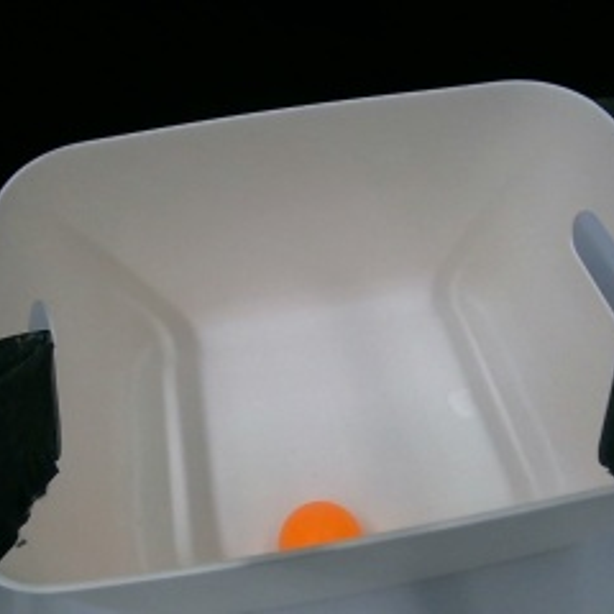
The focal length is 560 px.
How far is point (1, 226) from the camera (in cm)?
21.7
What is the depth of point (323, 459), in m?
0.308
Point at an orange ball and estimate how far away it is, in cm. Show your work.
Pixel: (321, 525)
Edges: (279, 530), (354, 517)
Apparent span = √((354 - 279)² + (530 - 517)²) = 76 px
True span ≈ 3.9 cm
Depth = focal length × true span / apparent span = 560 × 3.9 / 76 = 28.7 cm
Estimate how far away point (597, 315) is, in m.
0.264
